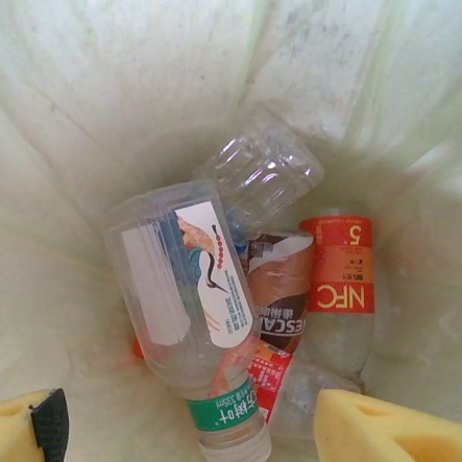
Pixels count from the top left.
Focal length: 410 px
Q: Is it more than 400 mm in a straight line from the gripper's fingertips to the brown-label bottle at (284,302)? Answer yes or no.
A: no
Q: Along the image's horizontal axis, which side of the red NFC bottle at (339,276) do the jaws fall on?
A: left
